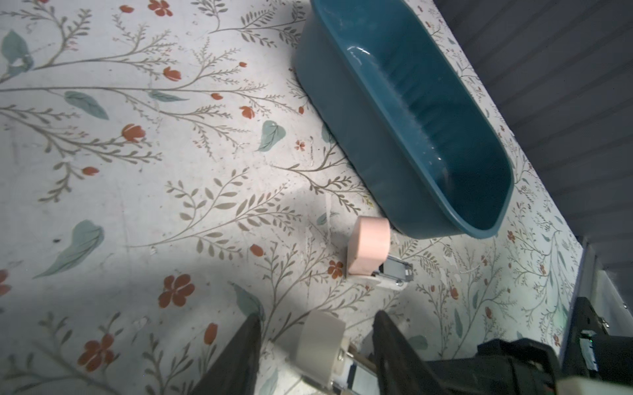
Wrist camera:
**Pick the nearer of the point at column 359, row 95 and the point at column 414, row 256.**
the point at column 359, row 95

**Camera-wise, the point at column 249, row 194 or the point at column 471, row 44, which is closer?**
the point at column 249, row 194

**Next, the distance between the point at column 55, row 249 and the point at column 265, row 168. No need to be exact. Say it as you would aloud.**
twelve centimetres

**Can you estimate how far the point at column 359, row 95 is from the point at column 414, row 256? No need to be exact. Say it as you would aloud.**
fifteen centimetres

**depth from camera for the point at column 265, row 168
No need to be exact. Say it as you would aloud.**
seventeen centimetres

